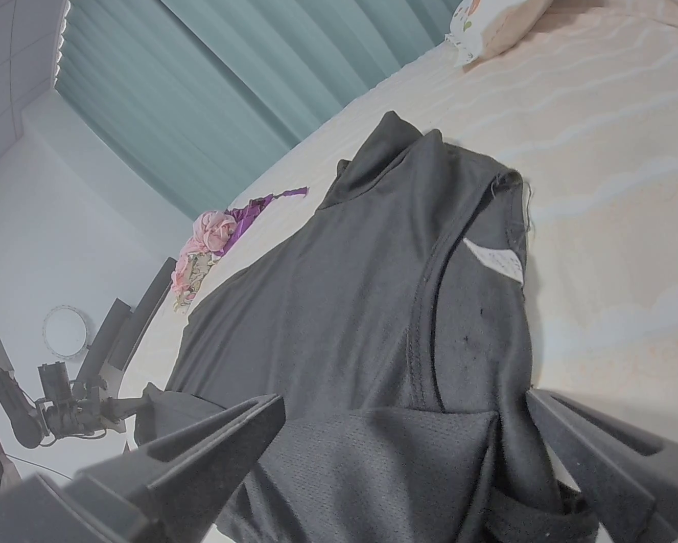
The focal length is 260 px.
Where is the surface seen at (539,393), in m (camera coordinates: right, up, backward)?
(0.070, -0.045, -0.072)

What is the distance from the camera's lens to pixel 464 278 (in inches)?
5.01

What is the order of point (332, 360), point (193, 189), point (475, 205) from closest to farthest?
1. point (475, 205)
2. point (332, 360)
3. point (193, 189)

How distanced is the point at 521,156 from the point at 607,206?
0.084 metres

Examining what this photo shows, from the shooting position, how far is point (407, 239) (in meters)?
0.182

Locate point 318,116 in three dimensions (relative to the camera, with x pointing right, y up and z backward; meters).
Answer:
(-0.158, 0.951, -1.512)

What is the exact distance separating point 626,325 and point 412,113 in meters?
0.427

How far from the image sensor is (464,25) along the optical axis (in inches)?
14.38

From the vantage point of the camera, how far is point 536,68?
217mm

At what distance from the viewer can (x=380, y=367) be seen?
13.5 centimetres

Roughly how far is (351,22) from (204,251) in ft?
4.213

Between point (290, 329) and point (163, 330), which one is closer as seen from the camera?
point (290, 329)

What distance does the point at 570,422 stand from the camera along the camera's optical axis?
5.1 cm

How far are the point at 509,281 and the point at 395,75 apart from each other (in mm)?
1051

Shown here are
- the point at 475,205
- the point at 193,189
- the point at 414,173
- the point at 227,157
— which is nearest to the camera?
the point at 475,205

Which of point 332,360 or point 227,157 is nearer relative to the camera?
point 332,360

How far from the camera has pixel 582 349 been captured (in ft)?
0.239

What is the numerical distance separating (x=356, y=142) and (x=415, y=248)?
405 millimetres

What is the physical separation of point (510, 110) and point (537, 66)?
129 millimetres

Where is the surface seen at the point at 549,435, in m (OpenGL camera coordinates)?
(0.065, -0.055, -0.059)

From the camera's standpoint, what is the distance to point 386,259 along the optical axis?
0.626 feet

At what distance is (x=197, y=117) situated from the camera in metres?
1.667
